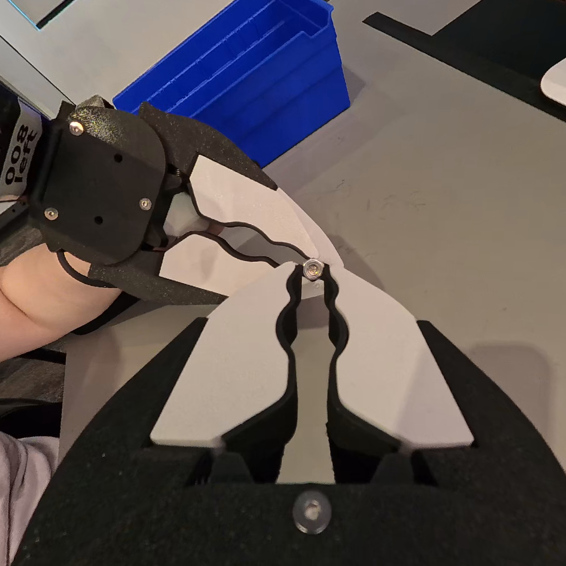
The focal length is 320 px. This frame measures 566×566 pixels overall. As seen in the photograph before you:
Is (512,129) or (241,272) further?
(512,129)

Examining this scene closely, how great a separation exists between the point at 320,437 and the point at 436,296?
0.137m

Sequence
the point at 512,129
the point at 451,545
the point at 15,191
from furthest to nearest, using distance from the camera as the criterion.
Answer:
1. the point at 512,129
2. the point at 15,191
3. the point at 451,545

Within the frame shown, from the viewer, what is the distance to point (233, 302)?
104 millimetres

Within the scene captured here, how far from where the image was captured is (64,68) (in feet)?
7.390

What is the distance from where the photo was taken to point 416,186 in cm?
29.0

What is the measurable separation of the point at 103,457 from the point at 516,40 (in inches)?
18.48

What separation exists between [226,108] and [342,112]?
145mm

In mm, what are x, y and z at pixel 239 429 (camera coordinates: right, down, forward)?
(-8, 30, 65)

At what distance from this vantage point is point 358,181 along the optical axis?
1.075 feet

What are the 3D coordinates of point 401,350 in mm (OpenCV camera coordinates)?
(32, 18, 81)

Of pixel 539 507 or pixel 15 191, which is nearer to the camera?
pixel 539 507

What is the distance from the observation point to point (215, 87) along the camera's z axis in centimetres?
49.9

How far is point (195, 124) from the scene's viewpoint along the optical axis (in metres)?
0.158

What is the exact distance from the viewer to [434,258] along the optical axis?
0.247 meters

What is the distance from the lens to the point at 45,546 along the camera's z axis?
0.051 meters

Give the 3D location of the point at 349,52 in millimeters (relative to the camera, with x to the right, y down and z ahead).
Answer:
(97, -325, 450)

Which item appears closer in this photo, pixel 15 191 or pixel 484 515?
pixel 484 515

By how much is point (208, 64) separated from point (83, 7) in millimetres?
2355

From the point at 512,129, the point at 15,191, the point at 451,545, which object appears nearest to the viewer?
the point at 451,545

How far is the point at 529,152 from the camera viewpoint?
0.249 meters

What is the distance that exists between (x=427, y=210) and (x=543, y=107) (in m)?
0.137

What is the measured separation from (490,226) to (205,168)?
0.217 metres
